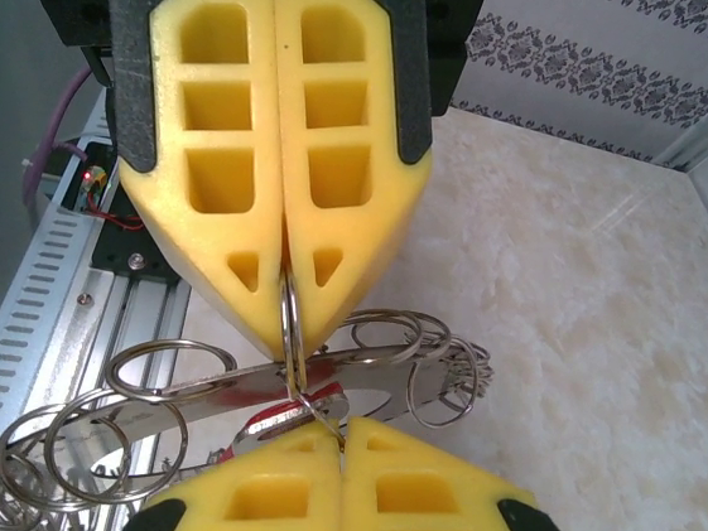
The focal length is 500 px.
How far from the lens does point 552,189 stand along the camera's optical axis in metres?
0.650

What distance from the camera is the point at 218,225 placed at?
76 millimetres

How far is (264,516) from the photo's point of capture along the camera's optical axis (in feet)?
0.241

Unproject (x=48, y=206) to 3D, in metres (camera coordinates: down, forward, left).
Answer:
(-0.050, 0.408, 0.258)

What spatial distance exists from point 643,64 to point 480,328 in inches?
19.71

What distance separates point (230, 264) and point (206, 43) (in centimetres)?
3.8

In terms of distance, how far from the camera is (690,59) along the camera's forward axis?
0.698 metres

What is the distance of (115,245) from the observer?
0.402 metres

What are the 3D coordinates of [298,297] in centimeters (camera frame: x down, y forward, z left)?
(0.5, 7.8, 0.9)

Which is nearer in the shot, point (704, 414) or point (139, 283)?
point (139, 283)

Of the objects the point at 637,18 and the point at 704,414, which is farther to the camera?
the point at 637,18

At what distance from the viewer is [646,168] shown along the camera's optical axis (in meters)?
0.759

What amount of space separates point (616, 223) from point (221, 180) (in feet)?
2.238

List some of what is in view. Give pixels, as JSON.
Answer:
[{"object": "key", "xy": [268, 420]}, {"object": "keyring", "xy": [292, 329]}]

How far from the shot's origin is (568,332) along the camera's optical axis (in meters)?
0.523

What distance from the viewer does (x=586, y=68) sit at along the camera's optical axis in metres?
0.710

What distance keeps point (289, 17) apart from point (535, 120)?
2.589 feet

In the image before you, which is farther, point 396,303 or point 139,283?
point 396,303
